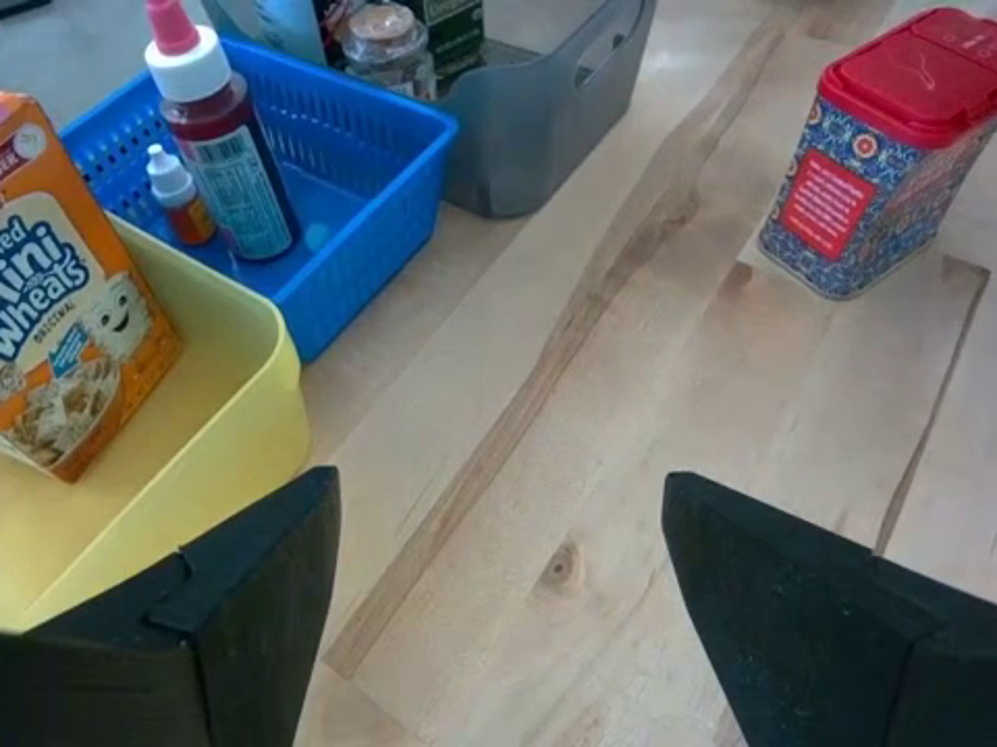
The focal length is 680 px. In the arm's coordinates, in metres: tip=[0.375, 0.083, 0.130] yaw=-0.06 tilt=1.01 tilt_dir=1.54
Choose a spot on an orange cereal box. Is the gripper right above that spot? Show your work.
Orange cereal box: pixel (1, 291)
Where the gripper would land: (497, 683)
Gap right in the image ≈ -0.144 m
Gap up in the image ≈ 0.091 m
Image right, in the arm's axes = (cos(yaw), sin(yaw)) = (cos(-0.06), sin(-0.06)) = (0.998, -0.060)
Image up, in the arm's axes = (-sin(yaw), cos(yaw)) = (0.060, 0.998)
Move = gap right × image right + gap up × image up = -0.144 × (0.998, -0.060) + 0.091 × (0.060, 0.998) = (-0.138, 0.099) m
Target = tip + move = (0.375, 0.083) + (-0.138, 0.099) = (0.237, 0.182) m
Length of the move = √((-0.138)² + 0.099²) = 0.170 m
Lined up (within 0.02 m)? 0.170 ≥ 0.02, so no
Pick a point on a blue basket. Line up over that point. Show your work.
Blue basket: pixel (364, 156)
Where the gripper would land: (497, 683)
Gap right in the image ≈ -0.050 m
Gap up in the image ≈ 0.213 m
Image right, in the arm's axes = (cos(yaw), sin(yaw)) = (cos(-0.06), sin(-0.06)) = (0.998, -0.060)
Image up, in the arm's axes = (-sin(yaw), cos(yaw)) = (0.060, 0.998)
Move = gap right × image right + gap up × image up = -0.050 × (0.998, -0.060) + 0.213 × (0.060, 0.998) = (-0.037, 0.216) m
Target = tip + move = (0.375, 0.083) + (-0.037, 0.216) = (0.338, 0.299) m
Length of the move = √((-0.037)² + 0.216²) = 0.219 m
Lined up before moving (within 0.02 m)? 0.219 ≥ 0.02, so no
